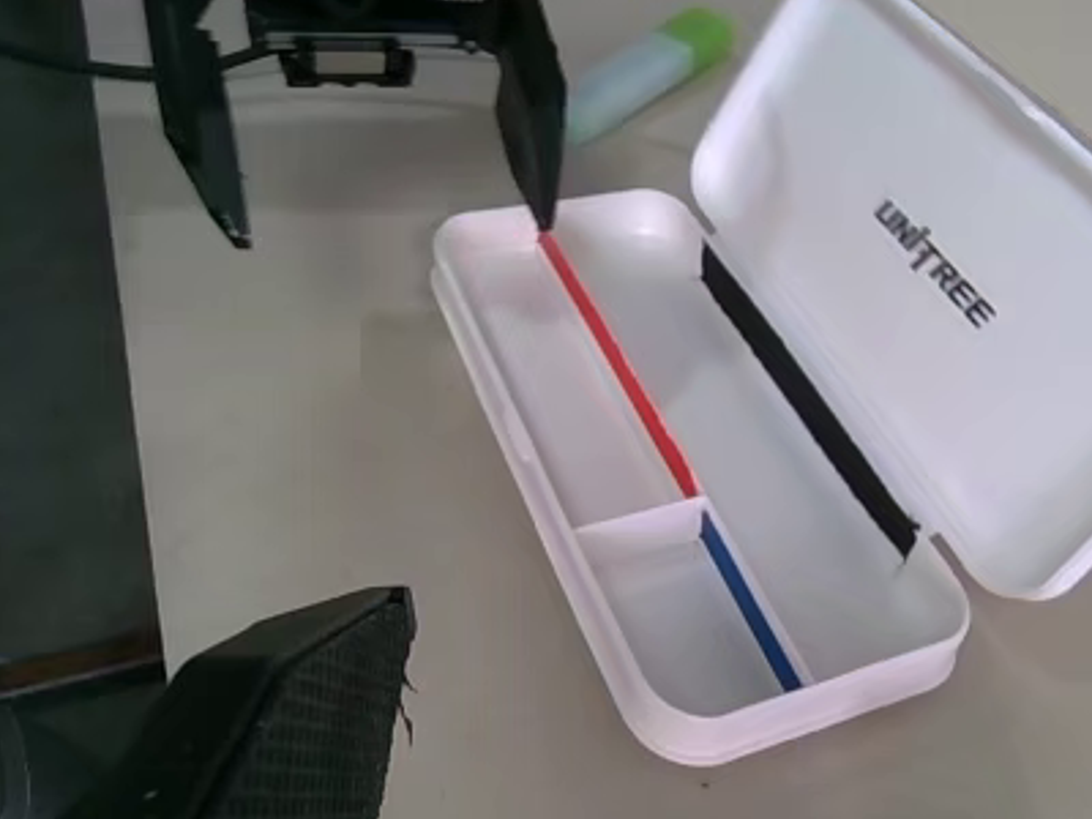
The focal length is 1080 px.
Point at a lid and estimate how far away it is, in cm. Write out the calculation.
Location: (1033, 356)
Edges: (823, 394), (1078, 139)
Size in the image = √((1078 − 823)² + (394 − 139)²) = 361 px
True size ≈ 9.2 cm
Distance from the camera = focal length × true size / size in the image = 1080 × 9.2 / 361 = 27.5 cm
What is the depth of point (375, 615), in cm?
9.3
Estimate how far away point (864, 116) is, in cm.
30.3
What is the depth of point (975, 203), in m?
0.27
